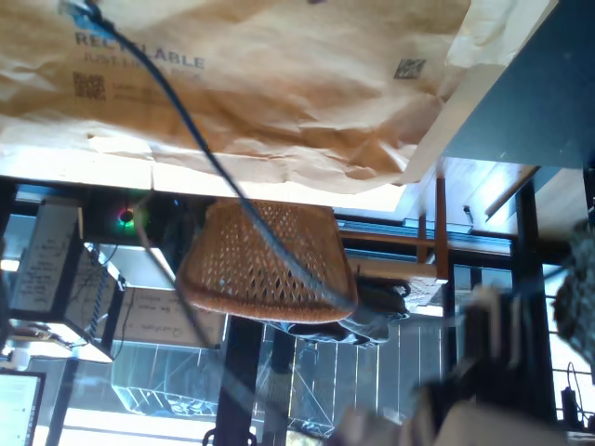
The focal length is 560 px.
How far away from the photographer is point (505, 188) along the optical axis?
2.127 m

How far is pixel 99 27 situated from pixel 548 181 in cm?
197.4

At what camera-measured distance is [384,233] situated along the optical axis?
2.509m

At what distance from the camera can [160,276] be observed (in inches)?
76.11

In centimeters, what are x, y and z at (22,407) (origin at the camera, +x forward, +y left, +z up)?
(189.4, 90.4, -59.9)

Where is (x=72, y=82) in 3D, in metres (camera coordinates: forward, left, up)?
(0.441, 0.172, 0.112)

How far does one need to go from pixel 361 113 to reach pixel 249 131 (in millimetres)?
93

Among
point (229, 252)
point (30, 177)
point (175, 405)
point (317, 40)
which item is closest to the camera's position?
point (317, 40)

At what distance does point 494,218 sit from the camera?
2.369 metres

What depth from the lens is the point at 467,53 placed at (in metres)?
0.380

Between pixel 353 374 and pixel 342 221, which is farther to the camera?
pixel 353 374

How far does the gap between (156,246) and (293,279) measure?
1.581ft

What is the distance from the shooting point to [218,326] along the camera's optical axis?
241.4 centimetres

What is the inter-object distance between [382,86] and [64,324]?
58.56 inches

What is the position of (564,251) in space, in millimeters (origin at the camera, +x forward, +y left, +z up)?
(2592, -1224, -111)

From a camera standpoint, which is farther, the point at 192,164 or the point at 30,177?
the point at 30,177

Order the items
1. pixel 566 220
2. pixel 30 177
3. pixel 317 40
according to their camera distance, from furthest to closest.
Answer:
pixel 566 220
pixel 30 177
pixel 317 40

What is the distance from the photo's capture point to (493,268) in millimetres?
2796

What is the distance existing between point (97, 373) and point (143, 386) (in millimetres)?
245

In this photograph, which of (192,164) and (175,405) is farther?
(175,405)

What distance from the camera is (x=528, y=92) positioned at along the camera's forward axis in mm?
441

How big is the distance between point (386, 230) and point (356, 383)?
1117 millimetres

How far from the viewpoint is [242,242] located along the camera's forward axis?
5.119ft
